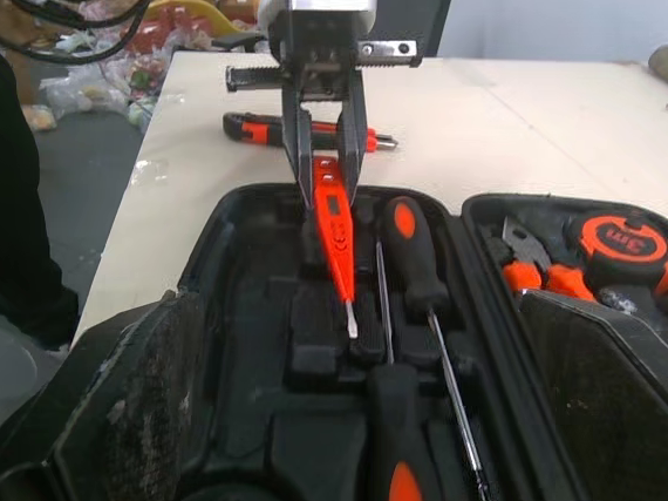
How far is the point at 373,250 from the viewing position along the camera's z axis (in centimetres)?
27.1

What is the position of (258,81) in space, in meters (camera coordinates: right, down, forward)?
(-0.048, -0.107, 0.292)

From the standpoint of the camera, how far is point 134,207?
0.334m

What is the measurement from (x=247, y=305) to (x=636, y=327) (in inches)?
7.82

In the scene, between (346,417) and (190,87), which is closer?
(346,417)

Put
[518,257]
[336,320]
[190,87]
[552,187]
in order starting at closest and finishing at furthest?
[336,320] → [518,257] → [552,187] → [190,87]

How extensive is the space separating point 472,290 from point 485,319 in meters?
0.019

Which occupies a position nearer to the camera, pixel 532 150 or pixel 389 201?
pixel 389 201

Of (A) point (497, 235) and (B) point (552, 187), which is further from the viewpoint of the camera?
(B) point (552, 187)

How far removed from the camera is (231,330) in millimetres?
231

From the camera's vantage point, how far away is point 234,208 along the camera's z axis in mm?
283

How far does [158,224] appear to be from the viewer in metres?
0.319

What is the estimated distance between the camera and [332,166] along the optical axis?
0.896 feet

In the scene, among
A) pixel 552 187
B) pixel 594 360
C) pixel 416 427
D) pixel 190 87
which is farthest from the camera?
pixel 190 87

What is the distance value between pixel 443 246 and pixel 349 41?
0.127m

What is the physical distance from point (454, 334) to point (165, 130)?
343mm

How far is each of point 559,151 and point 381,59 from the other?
26.6 cm

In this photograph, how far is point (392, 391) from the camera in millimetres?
188

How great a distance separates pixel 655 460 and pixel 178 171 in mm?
371

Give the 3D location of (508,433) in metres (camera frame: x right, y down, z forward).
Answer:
(0.068, 0.072, 0.179)

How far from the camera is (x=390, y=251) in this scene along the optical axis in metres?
0.262

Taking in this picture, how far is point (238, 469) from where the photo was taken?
167 mm

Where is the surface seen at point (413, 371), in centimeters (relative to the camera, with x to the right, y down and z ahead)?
(3.4, 5.2, 19.8)
